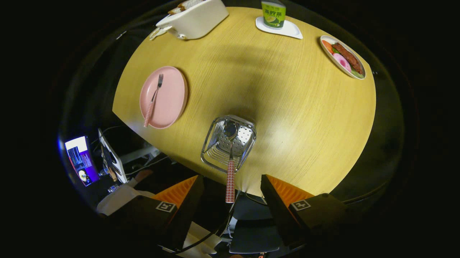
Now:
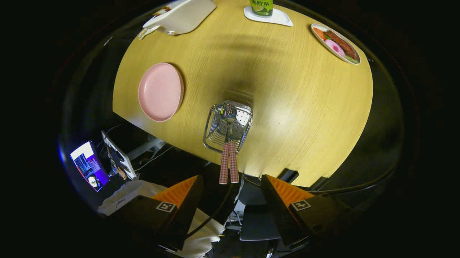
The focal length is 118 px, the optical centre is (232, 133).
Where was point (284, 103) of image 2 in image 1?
[288, 120]
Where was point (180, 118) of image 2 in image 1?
[180, 127]
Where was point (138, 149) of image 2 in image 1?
[132, 154]
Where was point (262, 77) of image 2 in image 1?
[268, 92]
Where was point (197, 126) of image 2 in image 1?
[196, 138]
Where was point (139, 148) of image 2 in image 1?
[133, 153]
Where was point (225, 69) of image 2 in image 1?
[231, 81]
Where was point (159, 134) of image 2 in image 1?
[155, 142]
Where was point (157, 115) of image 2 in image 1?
[156, 121]
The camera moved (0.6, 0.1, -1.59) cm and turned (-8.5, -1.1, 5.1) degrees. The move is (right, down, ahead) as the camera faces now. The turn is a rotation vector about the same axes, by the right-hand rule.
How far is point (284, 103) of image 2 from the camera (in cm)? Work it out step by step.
Match in image 1: (288, 120)
Lens distortion: too large to triangulate
Depth by eye ≈ 25.8 cm
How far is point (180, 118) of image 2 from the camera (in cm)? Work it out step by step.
Match in image 1: (180, 127)
Lens distortion: small
Corrected for the turn = (180, 127) rotated by (8.5, 1.1, -5.1) degrees = (181, 114)
Parallax in y = 114 - 118 = -4 px, too small to triangulate
Depth by eye ≈ 32.7 cm
